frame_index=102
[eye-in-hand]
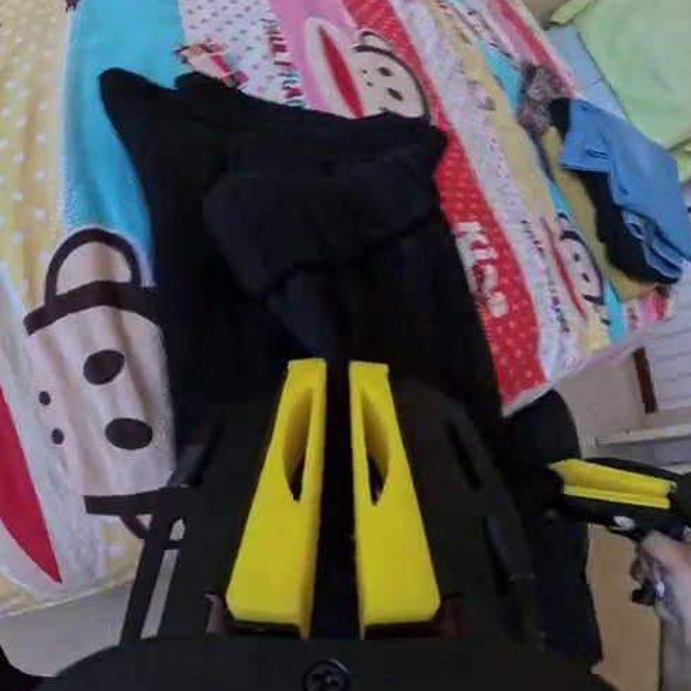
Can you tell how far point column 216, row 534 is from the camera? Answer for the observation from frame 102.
approximately 6.9 cm
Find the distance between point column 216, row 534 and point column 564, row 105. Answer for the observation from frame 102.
approximately 79.6 cm
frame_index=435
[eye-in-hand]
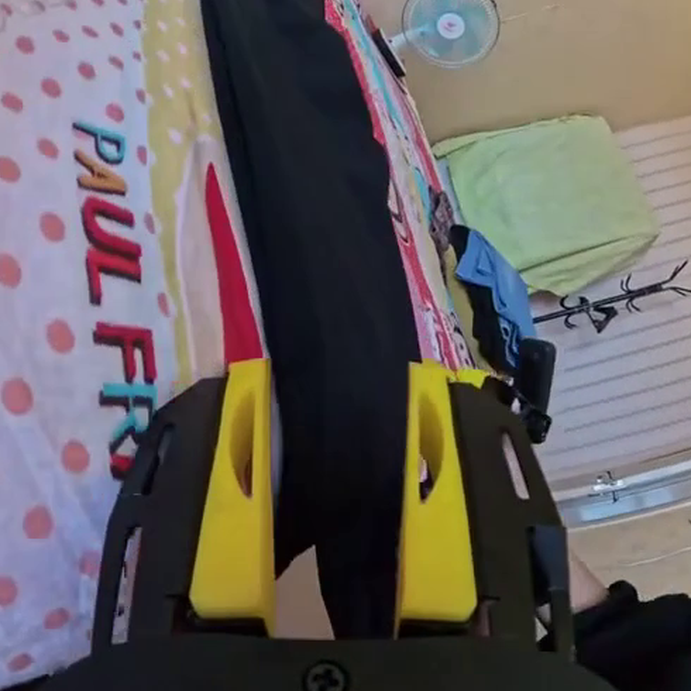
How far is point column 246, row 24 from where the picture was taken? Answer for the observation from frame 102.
approximately 33.1 cm
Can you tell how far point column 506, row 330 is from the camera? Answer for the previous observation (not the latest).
approximately 38.2 cm
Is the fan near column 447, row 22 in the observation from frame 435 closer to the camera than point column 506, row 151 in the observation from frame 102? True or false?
false
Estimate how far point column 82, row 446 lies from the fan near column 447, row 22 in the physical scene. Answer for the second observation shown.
approximately 161.5 cm
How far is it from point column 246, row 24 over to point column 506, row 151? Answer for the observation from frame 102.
approximately 39.0 cm
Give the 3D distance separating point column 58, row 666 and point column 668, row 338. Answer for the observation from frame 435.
approximately 268.5 cm
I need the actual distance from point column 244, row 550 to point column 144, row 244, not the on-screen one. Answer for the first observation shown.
approximately 21.5 cm
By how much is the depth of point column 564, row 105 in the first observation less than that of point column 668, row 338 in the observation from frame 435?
131.4 cm
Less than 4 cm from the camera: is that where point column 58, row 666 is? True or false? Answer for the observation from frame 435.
false
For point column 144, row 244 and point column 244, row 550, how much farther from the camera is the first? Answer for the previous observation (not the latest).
approximately 15.8 cm
